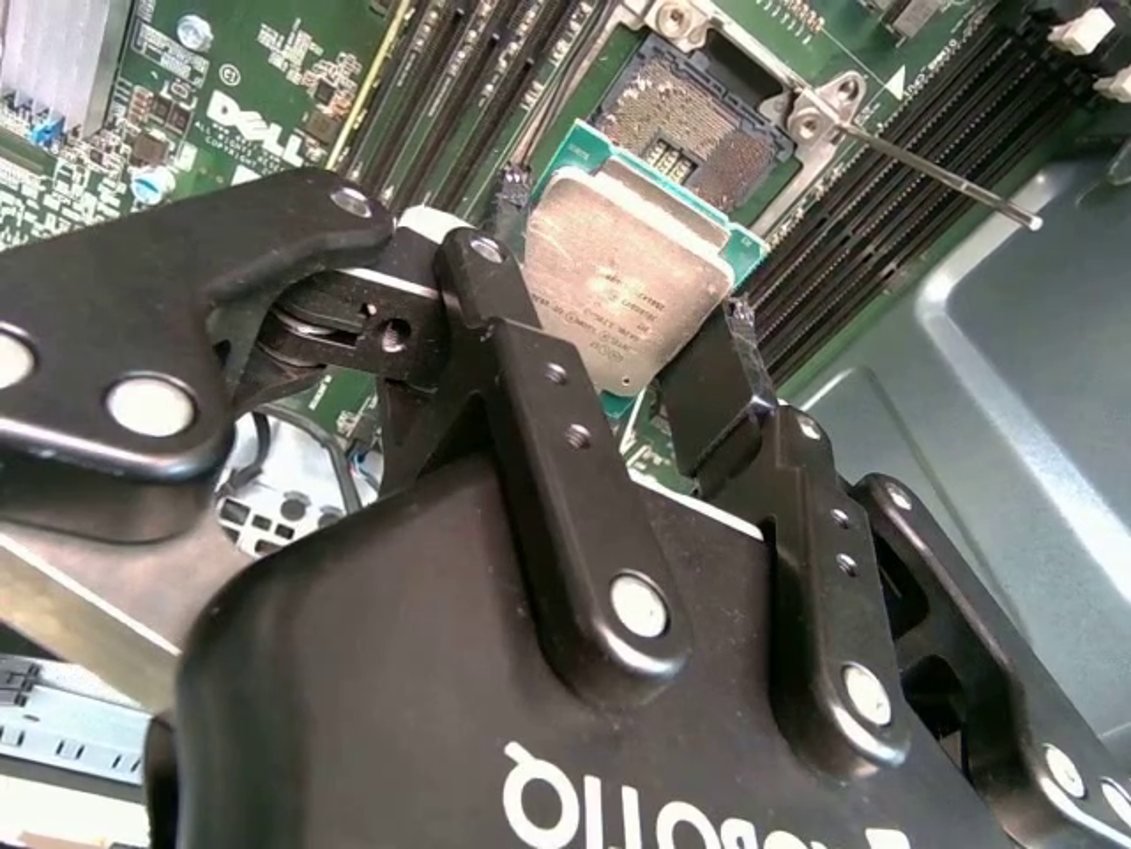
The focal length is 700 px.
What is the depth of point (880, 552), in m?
0.119
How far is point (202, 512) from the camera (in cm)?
6.6
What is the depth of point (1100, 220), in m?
0.183
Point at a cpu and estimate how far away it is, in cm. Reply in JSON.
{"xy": [628, 273], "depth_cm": 14.2}
